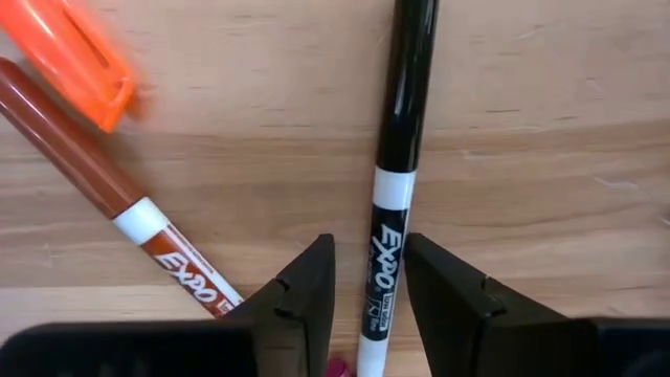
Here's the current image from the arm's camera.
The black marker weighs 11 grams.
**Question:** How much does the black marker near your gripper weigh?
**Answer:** 11 grams

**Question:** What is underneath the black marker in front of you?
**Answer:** The black marker is over a wooden surface.

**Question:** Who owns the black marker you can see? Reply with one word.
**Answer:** Unknown

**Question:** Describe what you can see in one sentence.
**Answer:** Black gripper fingers are on either side of a black Expo marker above a wooden surface, with a reddish-brown Expo marker and a bright orange object to the left.

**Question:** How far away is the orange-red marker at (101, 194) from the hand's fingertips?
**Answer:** 8.0 cm

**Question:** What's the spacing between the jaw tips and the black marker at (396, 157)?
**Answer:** 3.4 cm

